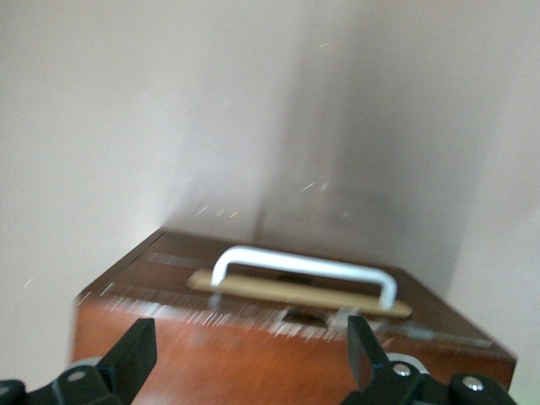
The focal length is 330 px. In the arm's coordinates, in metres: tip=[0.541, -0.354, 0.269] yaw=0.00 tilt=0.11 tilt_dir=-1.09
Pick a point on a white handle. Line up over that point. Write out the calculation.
White handle: at (240, 255)
Where the gripper would land: (253, 252)
Gap right in the image ≈ -0.011 m
Gap up in the image ≈ -0.002 m
Image right, in the arm's axes = (cos(yaw), sin(yaw)) = (cos(0.00), sin(0.00)) = (1.000, 0.000)
Image up, in the arm's axes = (-sin(yaw), cos(yaw)) = (0.000, 1.000)
Move = gap right × image right + gap up × image up = -0.011 × (1.000, 0.000) + (-0.002) × (0.000, 1.000) = (-0.011, -0.002) m
Goal = tip + move = (0.541, -0.354) + (-0.011, -0.002) = (0.530, -0.356) m
Distance to move = √((-0.011)² + (-0.002)²) = 0.011 m
Already lined up (within 0.02 m)? 0.011 < 0.02, so yes
